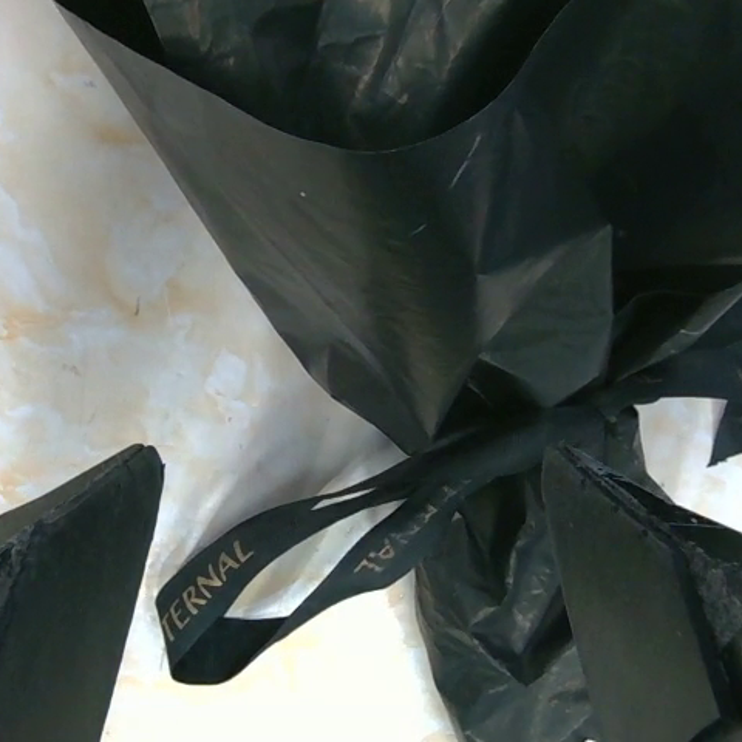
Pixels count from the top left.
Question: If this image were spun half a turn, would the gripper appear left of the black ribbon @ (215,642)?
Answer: Yes

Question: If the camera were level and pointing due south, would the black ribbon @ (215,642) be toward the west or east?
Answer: East

